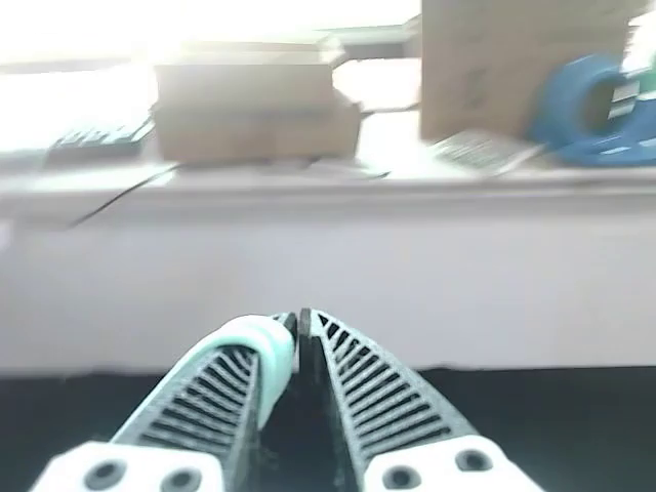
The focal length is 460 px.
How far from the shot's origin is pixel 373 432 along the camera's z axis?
88 millimetres

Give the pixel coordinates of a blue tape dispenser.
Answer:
[601,108]

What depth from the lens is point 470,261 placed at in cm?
41.2
